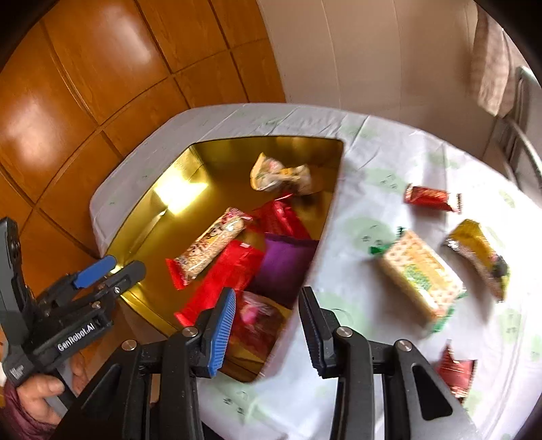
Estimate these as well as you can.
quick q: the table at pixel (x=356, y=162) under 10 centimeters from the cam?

Nope

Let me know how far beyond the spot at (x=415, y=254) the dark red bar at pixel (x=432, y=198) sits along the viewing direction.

3.1 centimeters

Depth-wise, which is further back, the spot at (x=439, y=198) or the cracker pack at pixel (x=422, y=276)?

The spot at (x=439, y=198)

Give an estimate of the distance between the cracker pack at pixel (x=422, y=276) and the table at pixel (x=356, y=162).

18.9 centimeters

